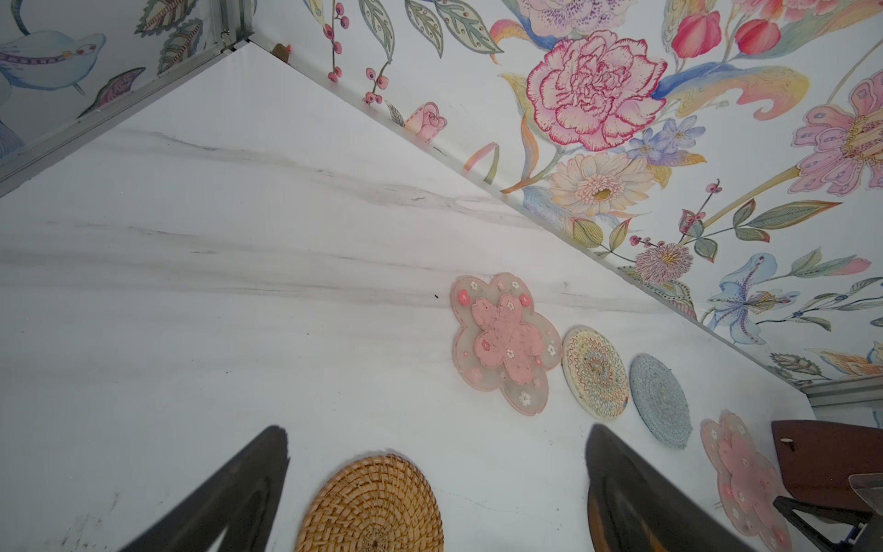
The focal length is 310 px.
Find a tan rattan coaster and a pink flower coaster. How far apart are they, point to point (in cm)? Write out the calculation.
Tan rattan coaster: at (375, 508), depth: about 22.9 cm
Pink flower coaster: at (507, 343), depth: about 34.9 cm
Gap across the image: about 15.2 cm
Depth gap = 34.9 - 22.9 = 12.0 cm
Distance = sqrt(gap across the image^2 + depth gap^2) = sqrt(15.2^2 + 12.0^2) = 19.4 cm
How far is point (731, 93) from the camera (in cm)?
34.7
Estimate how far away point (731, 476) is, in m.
0.407
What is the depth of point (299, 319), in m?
0.268
